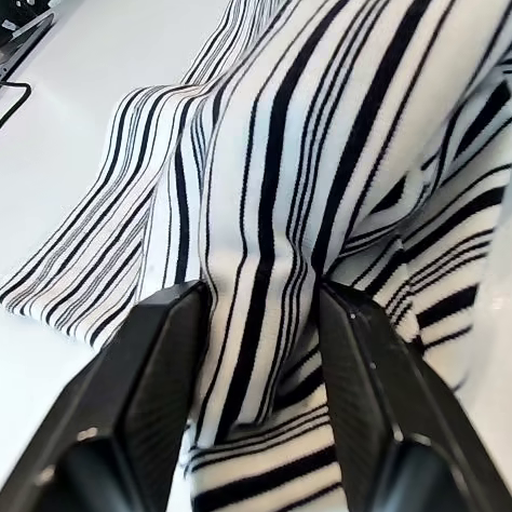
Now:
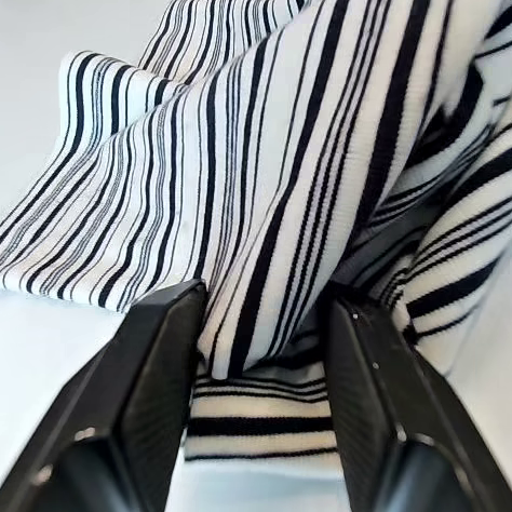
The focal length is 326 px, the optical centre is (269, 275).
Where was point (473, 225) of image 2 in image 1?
moved
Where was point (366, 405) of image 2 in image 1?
on the gripper
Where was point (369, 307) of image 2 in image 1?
on the gripper
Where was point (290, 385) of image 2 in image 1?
moved
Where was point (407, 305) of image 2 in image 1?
moved
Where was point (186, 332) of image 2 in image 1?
on the gripper
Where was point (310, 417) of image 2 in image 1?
moved
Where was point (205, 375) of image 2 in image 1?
moved
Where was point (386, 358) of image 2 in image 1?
on the gripper
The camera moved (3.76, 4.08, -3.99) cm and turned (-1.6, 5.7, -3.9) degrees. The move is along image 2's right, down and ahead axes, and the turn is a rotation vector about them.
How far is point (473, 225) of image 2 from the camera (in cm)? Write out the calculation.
Same point in image 1: it moved, so can't triangulate
Estimated depth ≈ 8.0 cm
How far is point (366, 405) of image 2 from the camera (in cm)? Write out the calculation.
Same point in image 1: it moves with the camera, so can't triangulate
Estimated depth ≈ 6.0 cm
